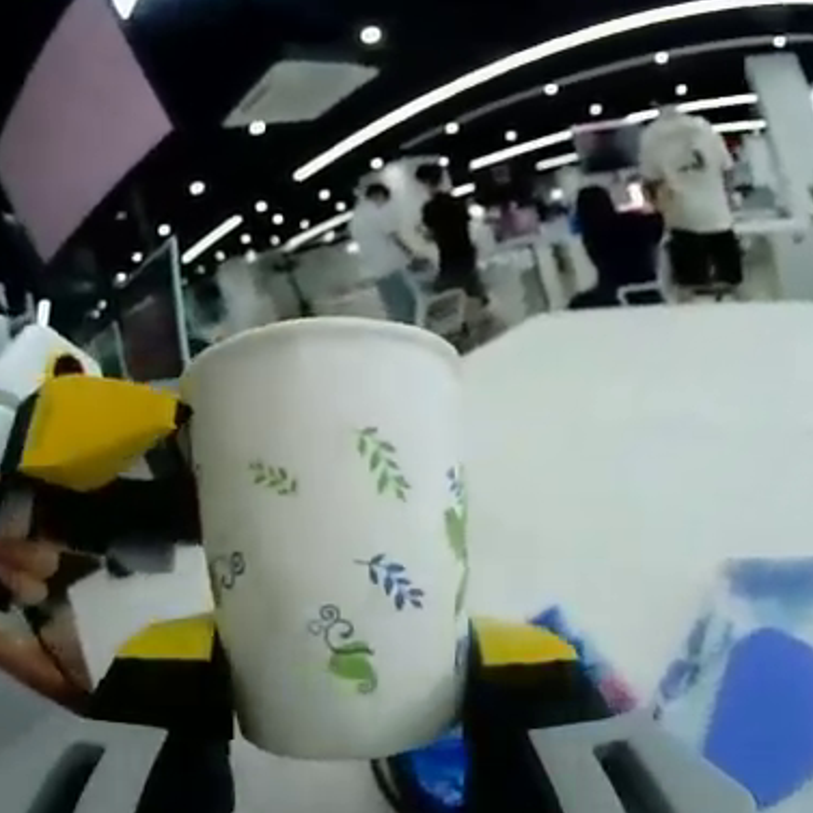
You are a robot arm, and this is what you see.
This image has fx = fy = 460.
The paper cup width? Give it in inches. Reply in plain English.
2.0in wide.
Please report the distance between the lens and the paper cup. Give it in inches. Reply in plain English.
I'd say 3.1in.
